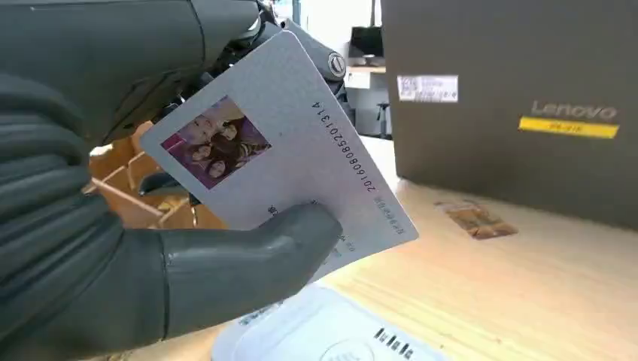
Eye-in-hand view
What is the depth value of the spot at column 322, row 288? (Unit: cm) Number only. 21.6
